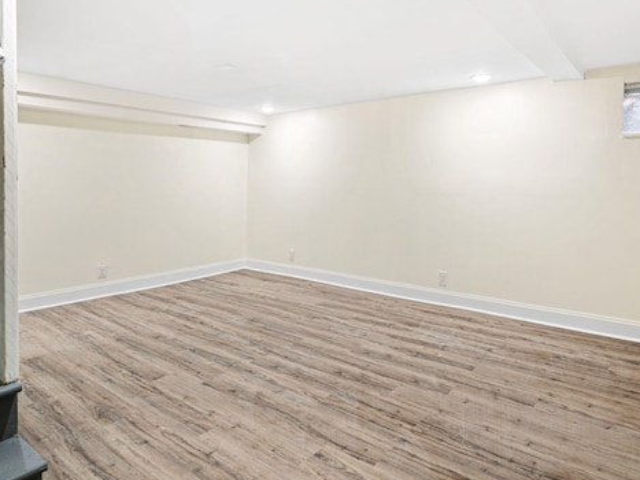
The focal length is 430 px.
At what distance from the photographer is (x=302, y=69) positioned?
372cm

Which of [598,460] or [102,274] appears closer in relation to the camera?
[598,460]

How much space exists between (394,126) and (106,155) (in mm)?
3249

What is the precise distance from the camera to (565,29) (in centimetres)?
263

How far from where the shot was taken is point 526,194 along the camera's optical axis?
3927 mm

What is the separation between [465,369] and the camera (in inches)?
116

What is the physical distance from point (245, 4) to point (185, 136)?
3.52m

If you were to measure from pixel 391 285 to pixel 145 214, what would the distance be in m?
3.08

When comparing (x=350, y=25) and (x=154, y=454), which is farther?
(x=350, y=25)

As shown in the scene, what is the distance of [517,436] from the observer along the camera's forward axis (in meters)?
2.11

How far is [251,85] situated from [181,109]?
132 centimetres

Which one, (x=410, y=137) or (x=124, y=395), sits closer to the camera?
(x=124, y=395)

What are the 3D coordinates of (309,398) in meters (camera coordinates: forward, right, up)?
(2.56, -0.06, -0.94)

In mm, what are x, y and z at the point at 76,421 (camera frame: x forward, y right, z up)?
(2333, -1270, -951)

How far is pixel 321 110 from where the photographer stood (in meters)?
5.58

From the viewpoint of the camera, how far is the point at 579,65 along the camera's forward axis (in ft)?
10.9

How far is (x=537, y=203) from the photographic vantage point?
12.7ft

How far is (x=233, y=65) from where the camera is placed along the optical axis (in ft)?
12.1

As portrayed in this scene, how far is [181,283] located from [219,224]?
3.39 ft

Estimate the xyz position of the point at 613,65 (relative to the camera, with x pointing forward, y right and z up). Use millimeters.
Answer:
(3338, 2394, 1426)

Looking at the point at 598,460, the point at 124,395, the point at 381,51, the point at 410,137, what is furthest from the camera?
the point at 410,137

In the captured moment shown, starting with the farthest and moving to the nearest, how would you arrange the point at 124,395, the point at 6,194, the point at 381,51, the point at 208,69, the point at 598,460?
the point at 208,69
the point at 381,51
the point at 124,395
the point at 598,460
the point at 6,194

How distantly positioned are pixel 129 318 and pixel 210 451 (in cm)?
247
